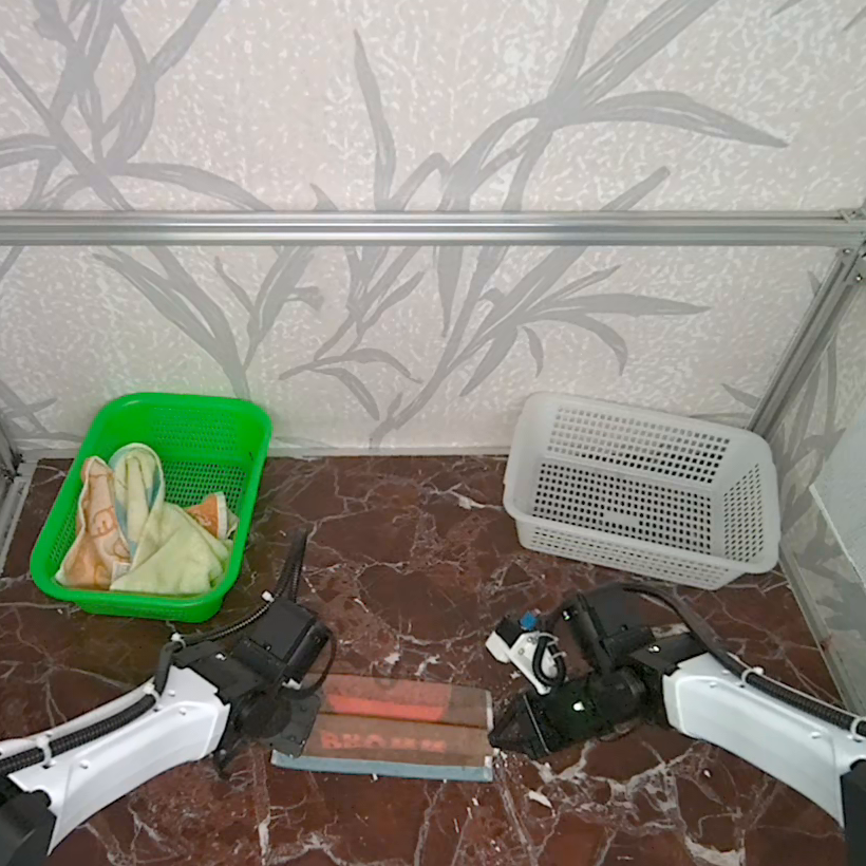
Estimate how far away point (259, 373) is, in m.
1.172
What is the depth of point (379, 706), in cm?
93.7
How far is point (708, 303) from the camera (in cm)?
108.8
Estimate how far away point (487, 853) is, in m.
0.853
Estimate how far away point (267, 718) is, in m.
0.669
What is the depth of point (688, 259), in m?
1.033
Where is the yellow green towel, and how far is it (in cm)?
(171, 550), 103.8 cm
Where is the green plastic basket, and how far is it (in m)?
(151, 516), 1.066 m
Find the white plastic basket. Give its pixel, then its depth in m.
(691, 501), 1.175 m
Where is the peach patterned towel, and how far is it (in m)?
(98, 551), 1.034 m
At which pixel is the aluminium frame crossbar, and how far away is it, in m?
(336, 227), 0.967 m
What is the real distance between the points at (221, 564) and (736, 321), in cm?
80.4
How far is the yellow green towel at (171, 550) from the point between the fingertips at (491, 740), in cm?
47.7
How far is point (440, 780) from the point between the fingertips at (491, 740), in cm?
8.5
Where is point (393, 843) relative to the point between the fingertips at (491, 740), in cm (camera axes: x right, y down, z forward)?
-11.1, 11.1, -1.0
